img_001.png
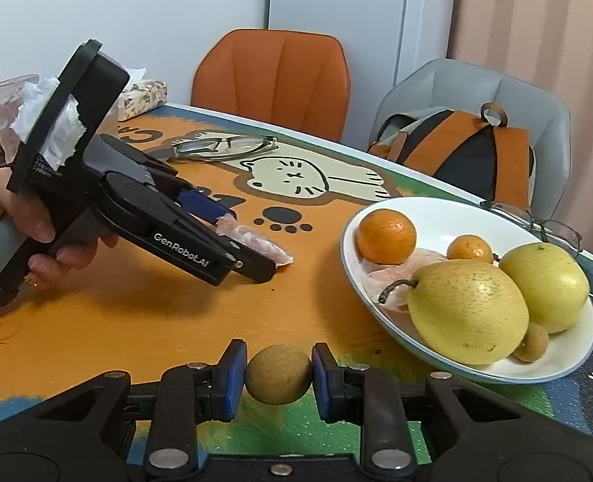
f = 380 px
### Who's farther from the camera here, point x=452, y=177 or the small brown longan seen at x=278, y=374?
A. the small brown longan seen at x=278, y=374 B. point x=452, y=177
B. point x=452, y=177

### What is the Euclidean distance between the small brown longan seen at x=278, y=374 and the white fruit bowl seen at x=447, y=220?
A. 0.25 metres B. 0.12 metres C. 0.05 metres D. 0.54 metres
A. 0.25 metres

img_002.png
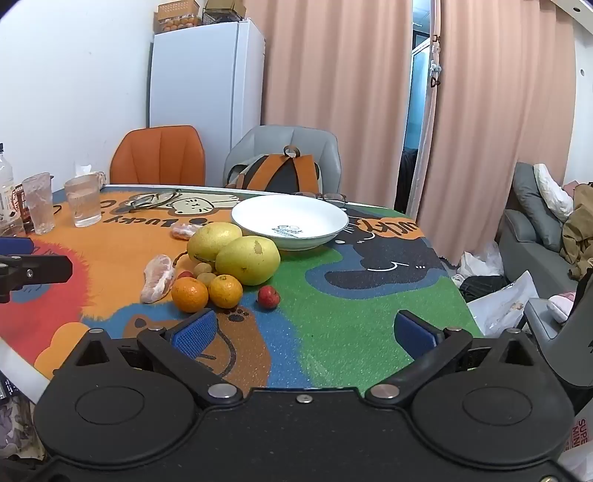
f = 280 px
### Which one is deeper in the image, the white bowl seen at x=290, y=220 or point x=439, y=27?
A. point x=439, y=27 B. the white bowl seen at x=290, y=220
A. point x=439, y=27

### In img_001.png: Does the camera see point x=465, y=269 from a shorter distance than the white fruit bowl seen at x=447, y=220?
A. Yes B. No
A. Yes

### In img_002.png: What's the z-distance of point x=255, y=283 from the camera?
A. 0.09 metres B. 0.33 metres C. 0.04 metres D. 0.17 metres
B. 0.33 metres

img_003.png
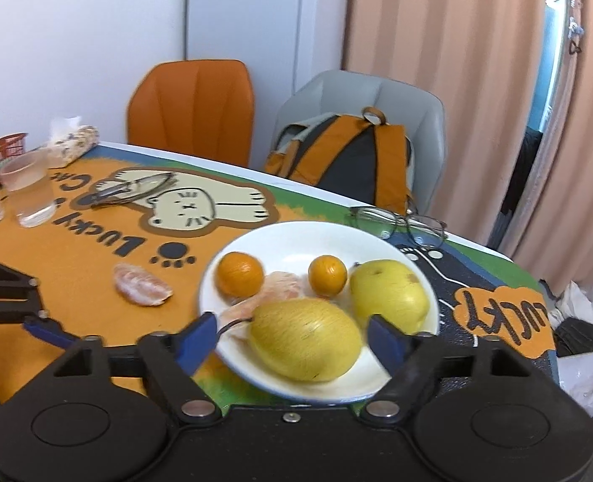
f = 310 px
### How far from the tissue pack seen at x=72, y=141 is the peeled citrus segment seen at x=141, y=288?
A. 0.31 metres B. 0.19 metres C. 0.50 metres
C. 0.50 metres

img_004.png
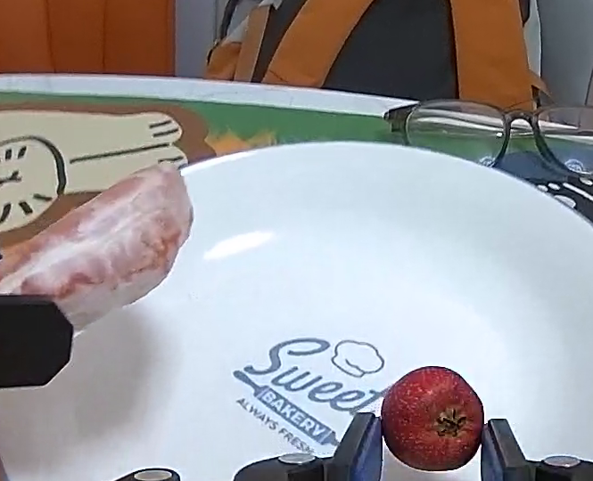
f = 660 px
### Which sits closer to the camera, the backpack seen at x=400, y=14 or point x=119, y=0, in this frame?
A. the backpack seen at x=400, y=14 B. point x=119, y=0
A. the backpack seen at x=400, y=14

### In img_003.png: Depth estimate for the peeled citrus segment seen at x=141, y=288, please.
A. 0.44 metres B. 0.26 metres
B. 0.26 metres

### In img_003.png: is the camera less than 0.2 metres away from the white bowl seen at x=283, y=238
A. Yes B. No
B. No

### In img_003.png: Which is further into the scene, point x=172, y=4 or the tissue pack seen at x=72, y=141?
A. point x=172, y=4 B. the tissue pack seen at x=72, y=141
A. point x=172, y=4

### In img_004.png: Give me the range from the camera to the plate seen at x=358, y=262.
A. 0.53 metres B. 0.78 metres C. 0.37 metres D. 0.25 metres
D. 0.25 metres

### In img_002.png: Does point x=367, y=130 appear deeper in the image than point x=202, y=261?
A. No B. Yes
B. Yes

